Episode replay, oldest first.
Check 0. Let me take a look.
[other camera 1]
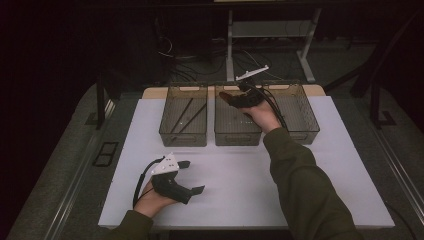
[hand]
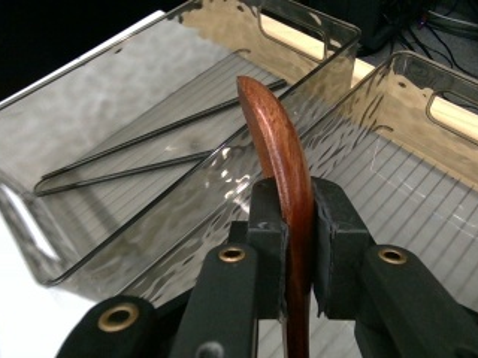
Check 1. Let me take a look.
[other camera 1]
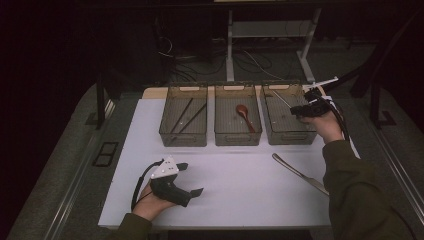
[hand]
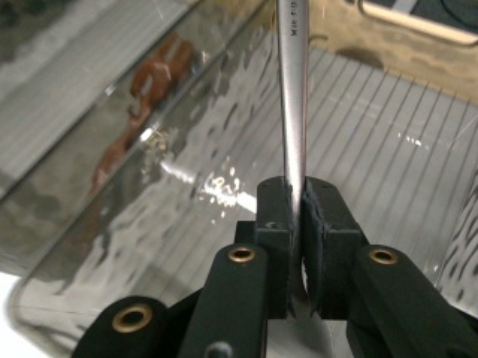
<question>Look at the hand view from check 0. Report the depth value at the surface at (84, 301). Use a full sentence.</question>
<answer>The distance from the camera to the surface at (84, 301) is 235 millimetres.</answer>
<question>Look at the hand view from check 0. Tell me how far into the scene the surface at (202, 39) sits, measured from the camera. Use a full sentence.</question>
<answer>Measured from the camera, the surface at (202, 39) is 332 millimetres away.</answer>
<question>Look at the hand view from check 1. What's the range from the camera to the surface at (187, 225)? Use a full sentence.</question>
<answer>Seen from the camera, the surface at (187, 225) lies at a depth of 203 millimetres.</answer>
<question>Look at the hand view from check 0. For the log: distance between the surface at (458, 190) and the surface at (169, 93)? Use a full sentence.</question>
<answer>Between the surface at (458, 190) and the surface at (169, 93), the distance is 278 millimetres.</answer>
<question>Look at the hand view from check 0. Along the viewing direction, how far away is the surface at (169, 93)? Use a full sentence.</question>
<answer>Relative to the camera, the surface at (169, 93) sits at a depth of 340 millimetres.</answer>
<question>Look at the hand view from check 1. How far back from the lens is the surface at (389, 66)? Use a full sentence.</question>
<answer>The surface at (389, 66) lies at roughly 240 millimetres from the camera.</answer>
